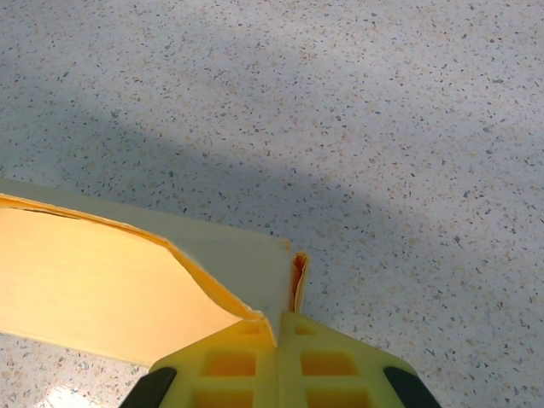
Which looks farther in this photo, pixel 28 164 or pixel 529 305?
pixel 28 164

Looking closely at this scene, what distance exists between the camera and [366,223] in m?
0.210

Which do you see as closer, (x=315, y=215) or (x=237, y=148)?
(x=315, y=215)

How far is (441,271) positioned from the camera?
7.72 inches

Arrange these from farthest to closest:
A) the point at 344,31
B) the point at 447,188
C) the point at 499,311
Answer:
the point at 344,31, the point at 447,188, the point at 499,311

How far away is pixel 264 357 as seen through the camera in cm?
6.8

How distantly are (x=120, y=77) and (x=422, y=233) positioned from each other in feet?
0.829

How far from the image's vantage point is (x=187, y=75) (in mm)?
263

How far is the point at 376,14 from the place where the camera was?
0.273 meters

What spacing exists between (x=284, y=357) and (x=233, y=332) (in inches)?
0.65

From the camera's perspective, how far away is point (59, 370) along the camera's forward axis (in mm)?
191

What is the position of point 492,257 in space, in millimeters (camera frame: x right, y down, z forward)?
(132, 32, 197)

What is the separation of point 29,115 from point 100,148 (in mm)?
71

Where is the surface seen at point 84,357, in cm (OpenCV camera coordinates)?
(-10.8, 8.9, 19.1)

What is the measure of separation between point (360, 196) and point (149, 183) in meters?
0.143

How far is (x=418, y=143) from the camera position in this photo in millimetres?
227

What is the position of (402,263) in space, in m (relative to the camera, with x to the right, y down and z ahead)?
(0.078, 0.036, 0.199)

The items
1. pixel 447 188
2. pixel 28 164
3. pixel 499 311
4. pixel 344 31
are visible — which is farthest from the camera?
pixel 344 31

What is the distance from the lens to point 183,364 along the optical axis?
0.213 ft

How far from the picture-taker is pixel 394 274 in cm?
19.7

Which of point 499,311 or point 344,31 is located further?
point 344,31

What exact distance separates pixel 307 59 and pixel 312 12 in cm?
5.1

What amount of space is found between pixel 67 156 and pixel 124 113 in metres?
0.052
